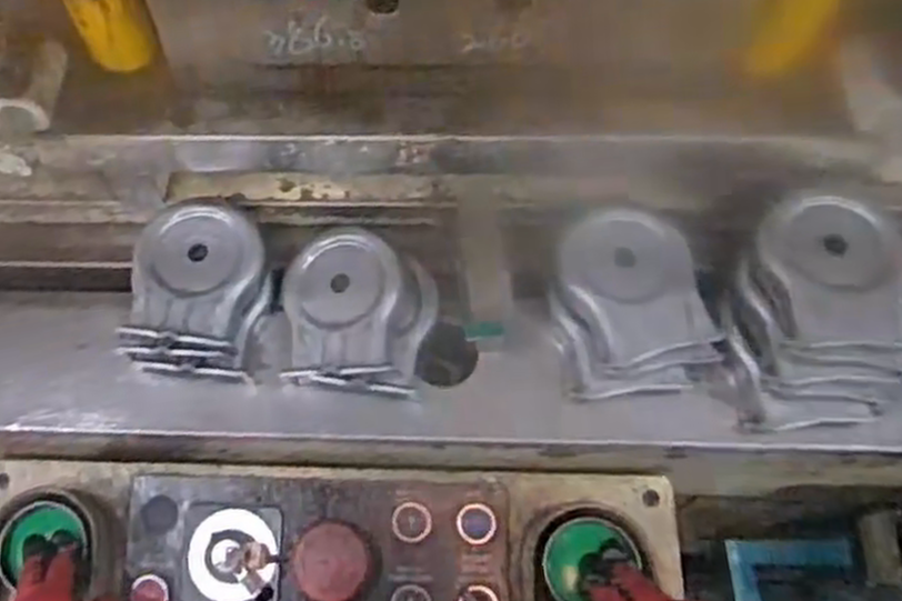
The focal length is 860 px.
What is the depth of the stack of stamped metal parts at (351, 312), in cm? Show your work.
Endpoints: (359, 228), (359, 392)
Real span ≈ 13.0 cm
Apparent span = 392 - 228 = 164 px
Distance = focal length × real span / apparent span = 860 × 13.0 / 164 = 68.2 cm
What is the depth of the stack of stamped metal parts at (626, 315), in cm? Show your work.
Endpoints: (634, 208), (634, 395)
Real span ≈ 14.5 cm
Apparent span = 395 - 208 = 187 px
Distance = focal length × real span / apparent span = 860 × 14.5 / 187 = 66.7 cm
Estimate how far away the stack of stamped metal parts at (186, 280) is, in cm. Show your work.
Endpoints: (194, 202), (194, 376)
Real span ≈ 14.1 cm
Apparent span = 376 - 202 = 174 px
Distance = focal length × real span / apparent span = 860 × 14.1 / 174 = 69.7 cm
